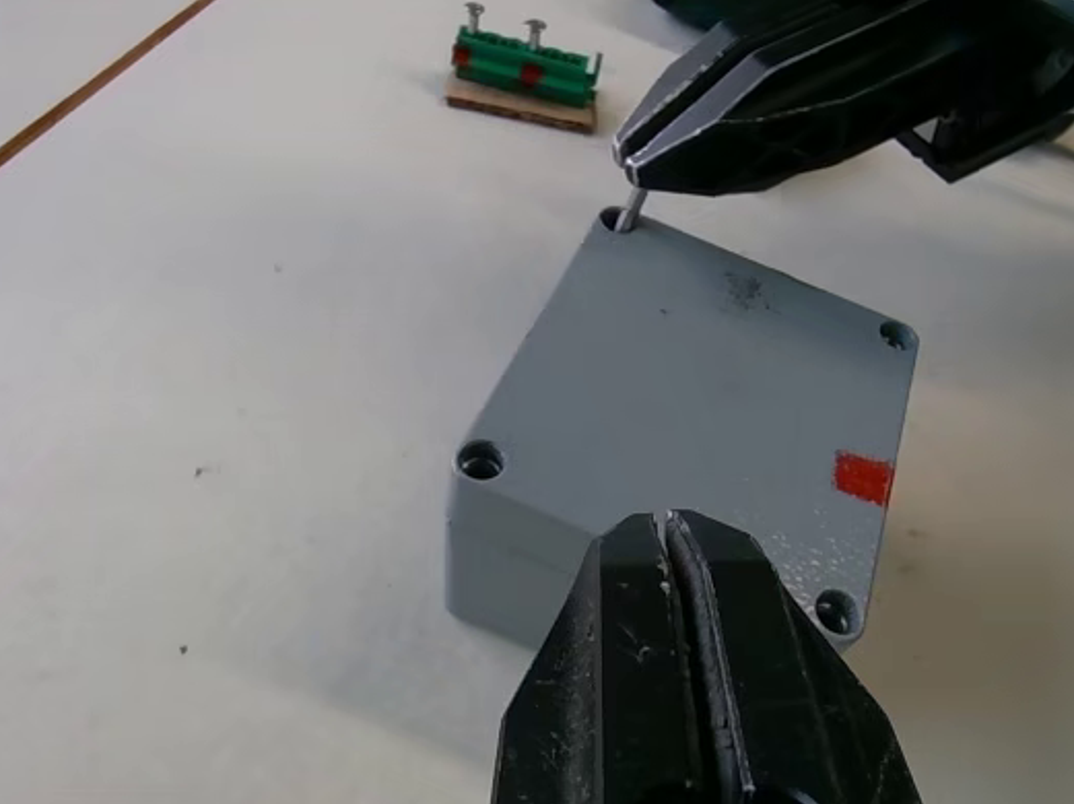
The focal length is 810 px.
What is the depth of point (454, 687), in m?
0.16
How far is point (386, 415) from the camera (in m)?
0.19
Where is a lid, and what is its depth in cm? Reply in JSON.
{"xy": [706, 380], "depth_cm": 15.2}
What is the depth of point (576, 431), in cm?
14.0
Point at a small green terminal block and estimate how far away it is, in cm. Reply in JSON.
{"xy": [524, 75], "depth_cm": 26.3}
